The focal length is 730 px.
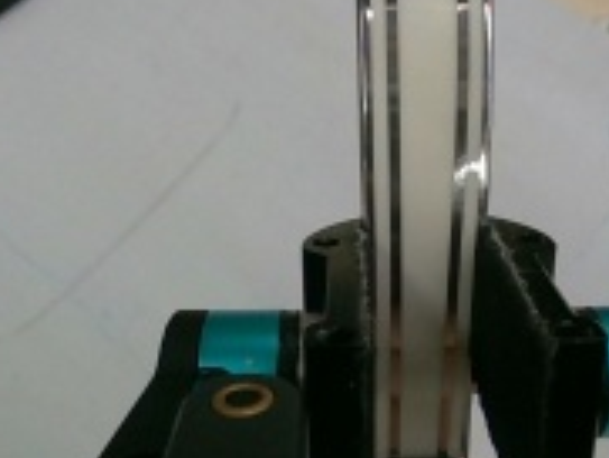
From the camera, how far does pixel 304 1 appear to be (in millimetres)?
298

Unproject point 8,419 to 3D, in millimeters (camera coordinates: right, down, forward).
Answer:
(-97, 63, 243)

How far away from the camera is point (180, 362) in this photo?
8.5 cm

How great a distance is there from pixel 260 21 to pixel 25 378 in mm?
161

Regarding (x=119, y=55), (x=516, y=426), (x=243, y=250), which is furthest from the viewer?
(x=119, y=55)

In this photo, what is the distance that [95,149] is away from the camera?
283 mm

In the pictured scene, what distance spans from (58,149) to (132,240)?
0.052 meters

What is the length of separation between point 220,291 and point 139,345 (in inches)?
1.26

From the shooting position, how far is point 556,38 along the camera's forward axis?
0.272m

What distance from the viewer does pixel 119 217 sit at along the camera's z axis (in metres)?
0.269

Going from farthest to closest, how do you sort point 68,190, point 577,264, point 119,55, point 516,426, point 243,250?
1. point 119,55
2. point 68,190
3. point 243,250
4. point 577,264
5. point 516,426

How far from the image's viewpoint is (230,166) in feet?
0.888

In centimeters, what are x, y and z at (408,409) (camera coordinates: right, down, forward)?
(1.5, 2.6, 10.3)

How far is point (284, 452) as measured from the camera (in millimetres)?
61

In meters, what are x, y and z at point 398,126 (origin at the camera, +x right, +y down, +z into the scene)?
(0.012, -0.013, 0.091)

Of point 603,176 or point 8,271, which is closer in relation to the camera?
point 603,176

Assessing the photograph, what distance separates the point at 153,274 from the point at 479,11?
0.621ft

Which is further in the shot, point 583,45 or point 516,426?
point 583,45

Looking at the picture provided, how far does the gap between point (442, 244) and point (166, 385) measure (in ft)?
0.127

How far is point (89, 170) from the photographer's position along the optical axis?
0.918 feet

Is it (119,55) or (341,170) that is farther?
(119,55)

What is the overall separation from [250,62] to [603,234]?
0.147m

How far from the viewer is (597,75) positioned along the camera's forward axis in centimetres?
26.3
